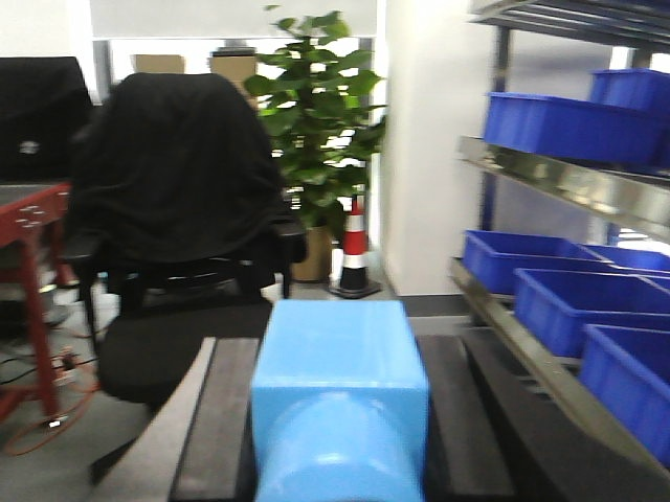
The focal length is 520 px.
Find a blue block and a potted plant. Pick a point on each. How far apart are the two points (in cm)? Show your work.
Blue block: at (340, 391), depth ≈ 8.4 cm
Potted plant: at (315, 112), depth ≈ 249.8 cm
Offset across the image ≈ 61.9 cm
Depth offset = 249.8 - 8.4 = 241.4 cm
Total distance = √(offset across the image² + depth offset²) = √(61.9² + 241.4²) = 249.2 cm
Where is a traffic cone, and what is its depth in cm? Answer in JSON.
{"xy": [352, 287], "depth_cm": 268.0}
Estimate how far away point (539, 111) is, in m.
1.51
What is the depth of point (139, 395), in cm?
121.0
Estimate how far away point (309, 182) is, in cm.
252.9
